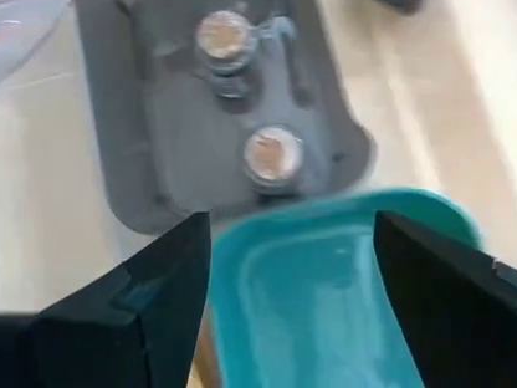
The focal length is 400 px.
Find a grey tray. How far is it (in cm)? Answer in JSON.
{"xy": [173, 131], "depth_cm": 29.4}
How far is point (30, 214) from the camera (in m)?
0.289
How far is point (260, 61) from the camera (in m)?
0.298
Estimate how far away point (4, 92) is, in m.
0.303
